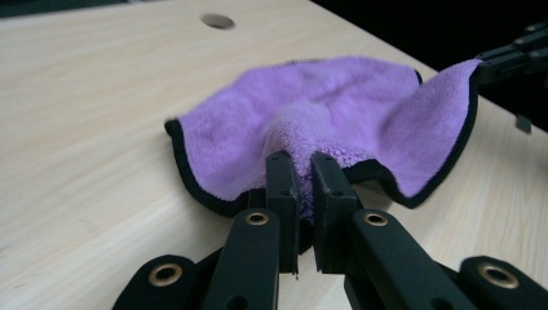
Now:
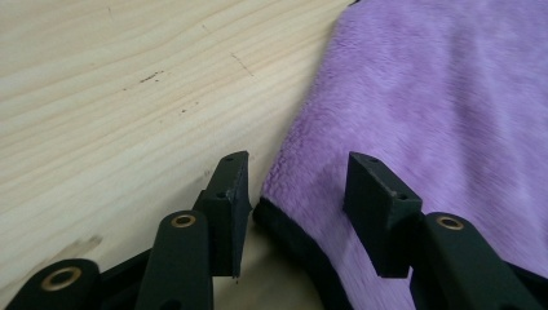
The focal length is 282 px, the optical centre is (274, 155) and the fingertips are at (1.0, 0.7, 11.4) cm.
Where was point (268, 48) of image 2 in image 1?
[121, 206]
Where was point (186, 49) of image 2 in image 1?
[35, 221]
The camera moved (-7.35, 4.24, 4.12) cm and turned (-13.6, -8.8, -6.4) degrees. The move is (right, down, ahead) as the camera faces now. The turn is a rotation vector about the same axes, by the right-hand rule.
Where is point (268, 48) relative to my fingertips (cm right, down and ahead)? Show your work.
In image 1: (121, 206)
Lens distortion: small
With the camera's turn undone = (121, 206) rotated by (13.6, 8.8, 6.4) degrees = (173, 124)
Parallax in x = 173 − 268 = -95 px
Pixels from centre = 173 − 274 = -101 px
Depth = (focal length × move right − pixels from centre × move ahead) / parallax = (282 × (-7.35) − (-101) × 4.12) / (-95) = (-2072.7 − (-416.12)) / (-95) = -1656.58 / (-95) = 17.4 cm
Right of the camera = (x − centre x) × depth / focal length = (268 − 274) × 17.4 / 282 = -0.4 cm
Down from the camera = (y − centre y) × depth / focal length = (48 − 155) × 17.4 / 282 = -6.6 cm
From the fingertips = (right, down, depth) − fingertips = (-0.4, -6.6, 17.4) − (1.0, 0.7, 11.4) = (-1.4, -7.3, 6.0) cm
Between the fingers? no
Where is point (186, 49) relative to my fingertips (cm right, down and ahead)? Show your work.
In image 1: (35, 221)
Lens distortion: small
With the camera's turn undone = (35, 221) rotated by (13.6, 8.8, 6.4) degrees = (103, 128)
Parallax in x = 103 − 186 = -83 px
Pixels from centre = 103 − 274 = -171 px
Depth = (focal length × move right − pixels from centre × move ahead) / parallax = (282 × (-7.35) − (-171) × 4.12) / (-83) = (-2072.7 − (-704.52)) / (-83) = -1368.18 / (-83) = 16.5 cm
Right of the camera = (x − centre x) × depth / focal length = (186 − 274) × 16.5 / 282 = -5.1 cm
Down from the camera = (y − centre y) × depth / focal length = (49 − 155) × 16.5 / 282 = -6.2 cm
From the fingertips = (right, down, depth) − fingertips = (-5.1, -6.2, 16.5) − (1.0, 0.7, 11.4) = (-6.1, -6.9, 5.1) cm
Between the fingers? no
